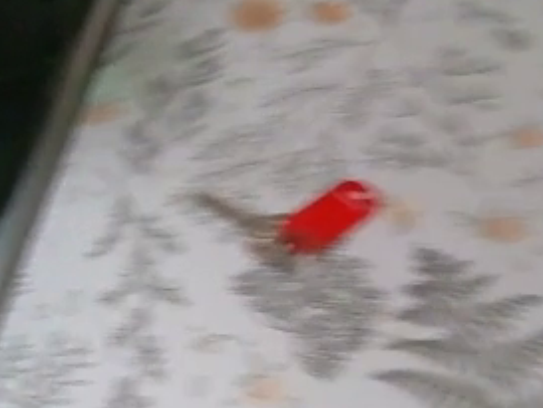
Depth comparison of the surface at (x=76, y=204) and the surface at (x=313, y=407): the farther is the surface at (x=76, y=204).
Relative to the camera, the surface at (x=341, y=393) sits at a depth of twenty-eight centimetres.
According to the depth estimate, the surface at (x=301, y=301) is thirty centimetres from the camera.
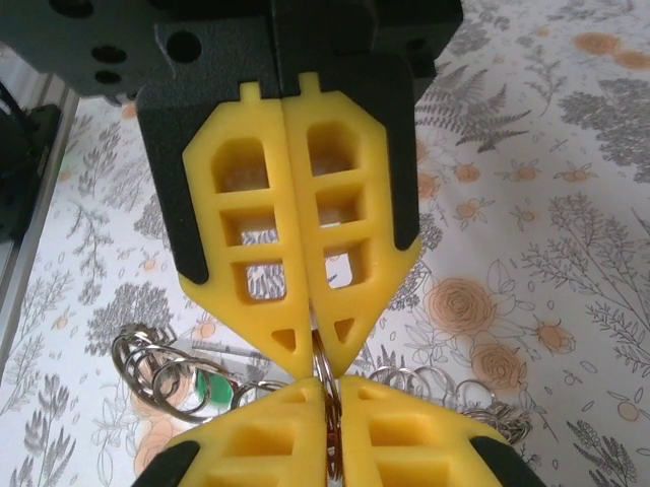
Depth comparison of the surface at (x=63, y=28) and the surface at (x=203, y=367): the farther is the surface at (x=203, y=367).
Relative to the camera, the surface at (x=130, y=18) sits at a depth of seven centimetres.
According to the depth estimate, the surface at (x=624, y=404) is twenty-one centimetres from the camera.
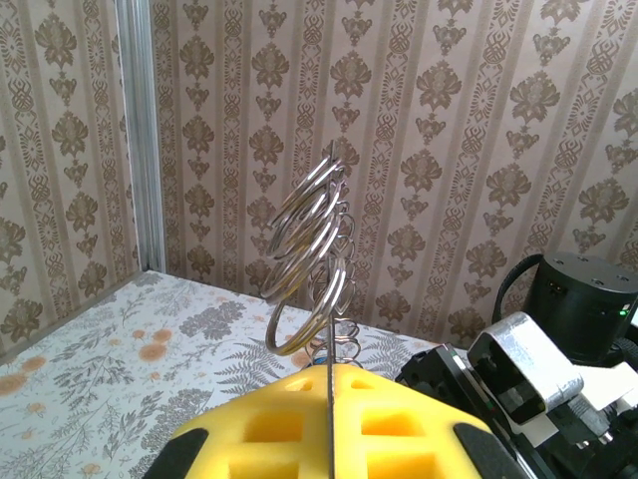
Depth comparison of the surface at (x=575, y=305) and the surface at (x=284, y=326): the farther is the surface at (x=284, y=326).
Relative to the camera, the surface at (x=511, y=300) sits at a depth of sixty-nine centimetres.
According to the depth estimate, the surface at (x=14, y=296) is fifty-nine centimetres from the camera.
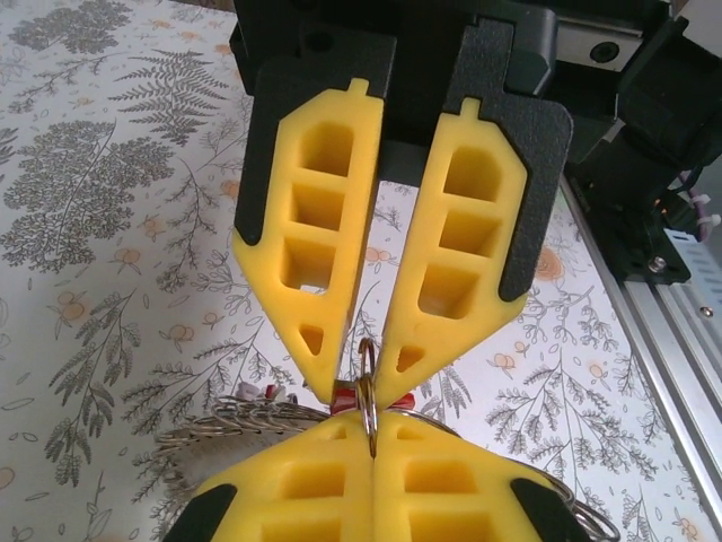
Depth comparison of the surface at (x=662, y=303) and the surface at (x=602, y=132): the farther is the surface at (x=662, y=303).
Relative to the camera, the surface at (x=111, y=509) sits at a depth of twenty centimetres.
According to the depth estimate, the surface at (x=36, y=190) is thirty centimetres from the camera.
